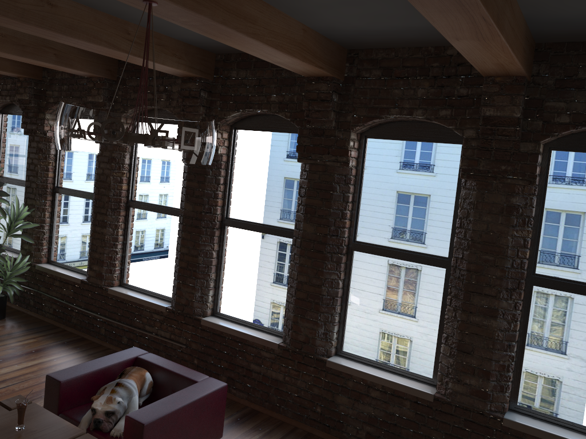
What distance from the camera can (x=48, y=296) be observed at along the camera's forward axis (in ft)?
21.5

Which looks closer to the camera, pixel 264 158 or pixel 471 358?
pixel 471 358

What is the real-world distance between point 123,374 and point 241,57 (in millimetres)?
3021

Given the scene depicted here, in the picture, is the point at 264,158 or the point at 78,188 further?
the point at 78,188

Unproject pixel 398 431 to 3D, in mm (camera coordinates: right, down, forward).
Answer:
(854, 1915, 4123)

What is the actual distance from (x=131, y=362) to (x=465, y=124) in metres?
3.33

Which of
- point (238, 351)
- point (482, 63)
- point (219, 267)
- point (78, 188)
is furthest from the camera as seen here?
point (78, 188)

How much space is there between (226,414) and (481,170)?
314 cm

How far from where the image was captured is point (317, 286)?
14.9ft

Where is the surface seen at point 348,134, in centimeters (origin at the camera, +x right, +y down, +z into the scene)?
(47, -52, 432)

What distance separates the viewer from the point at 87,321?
621cm

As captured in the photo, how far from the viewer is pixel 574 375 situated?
11.9 ft

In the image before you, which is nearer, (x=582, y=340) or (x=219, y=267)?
(x=582, y=340)

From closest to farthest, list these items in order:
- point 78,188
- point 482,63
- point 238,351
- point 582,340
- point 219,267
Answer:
point 482,63, point 582,340, point 238,351, point 219,267, point 78,188

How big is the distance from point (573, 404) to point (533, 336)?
1.70ft

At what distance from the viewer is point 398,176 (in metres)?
4.33

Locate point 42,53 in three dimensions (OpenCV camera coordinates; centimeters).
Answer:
(-251, -143, 509)

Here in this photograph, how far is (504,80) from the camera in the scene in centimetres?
351

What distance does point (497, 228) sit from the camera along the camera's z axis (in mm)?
3731

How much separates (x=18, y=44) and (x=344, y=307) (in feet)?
13.0

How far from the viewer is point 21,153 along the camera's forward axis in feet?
23.9

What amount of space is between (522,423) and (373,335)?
1294 millimetres

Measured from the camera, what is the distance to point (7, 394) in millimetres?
4648
